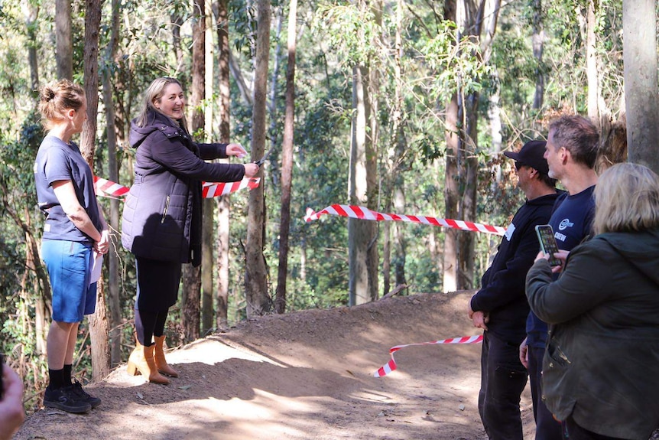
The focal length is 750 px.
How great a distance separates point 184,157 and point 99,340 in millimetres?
3169

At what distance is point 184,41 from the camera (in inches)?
636

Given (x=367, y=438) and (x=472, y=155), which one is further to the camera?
(x=472, y=155)

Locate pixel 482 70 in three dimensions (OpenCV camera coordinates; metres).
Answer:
(2.65, -2.60, 12.95)

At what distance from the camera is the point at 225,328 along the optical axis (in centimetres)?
820

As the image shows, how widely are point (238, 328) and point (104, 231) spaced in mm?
3560

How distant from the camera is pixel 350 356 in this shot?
8.34m

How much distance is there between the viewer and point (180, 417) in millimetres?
5270

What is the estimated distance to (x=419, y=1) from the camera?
73.7 ft

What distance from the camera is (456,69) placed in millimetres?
13047

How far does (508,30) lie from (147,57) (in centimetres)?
1150

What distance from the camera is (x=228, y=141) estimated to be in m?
15.5

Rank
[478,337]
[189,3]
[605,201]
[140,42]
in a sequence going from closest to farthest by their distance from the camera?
[605,201] → [478,337] → [189,3] → [140,42]

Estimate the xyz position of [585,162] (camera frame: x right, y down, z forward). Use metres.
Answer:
(1.17, -0.26, 3.41)

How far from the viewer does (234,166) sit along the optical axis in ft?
17.4

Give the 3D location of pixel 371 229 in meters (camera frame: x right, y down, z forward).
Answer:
(1.06, 0.23, 19.00)

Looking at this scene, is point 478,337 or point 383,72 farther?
point 383,72

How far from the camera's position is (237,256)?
26531 millimetres

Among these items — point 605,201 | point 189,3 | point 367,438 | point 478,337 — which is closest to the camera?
point 605,201

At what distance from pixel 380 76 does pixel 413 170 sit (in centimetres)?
828

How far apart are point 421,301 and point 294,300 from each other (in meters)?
14.5

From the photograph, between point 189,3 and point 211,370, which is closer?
point 211,370

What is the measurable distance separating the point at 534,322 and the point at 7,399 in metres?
2.63
